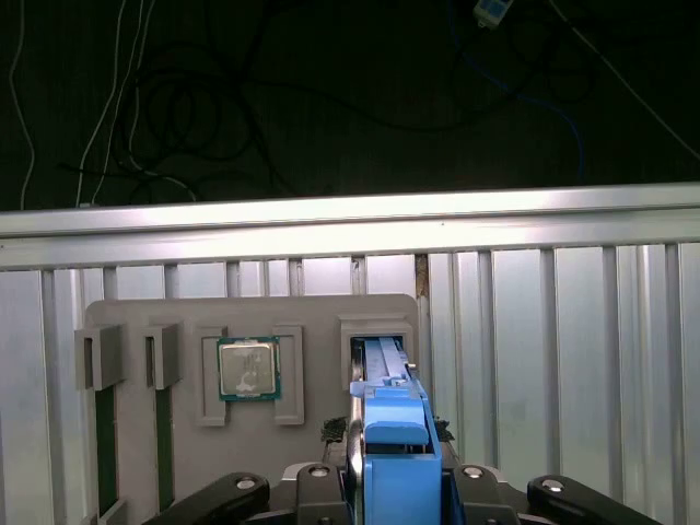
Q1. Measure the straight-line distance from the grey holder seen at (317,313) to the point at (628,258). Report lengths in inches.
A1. That's roughly 7.9 inches.

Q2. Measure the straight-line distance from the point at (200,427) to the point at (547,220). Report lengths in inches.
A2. That's roughly 10.0 inches.

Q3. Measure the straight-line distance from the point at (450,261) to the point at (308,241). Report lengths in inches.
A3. That's roughly 3.5 inches.

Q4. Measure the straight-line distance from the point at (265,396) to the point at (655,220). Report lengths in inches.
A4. That's roughly 10.5 inches.

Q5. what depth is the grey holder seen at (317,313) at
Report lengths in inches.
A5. Roughly 10.5 inches.

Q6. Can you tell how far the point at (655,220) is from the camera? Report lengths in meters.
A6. Its depth is about 0.271 meters.

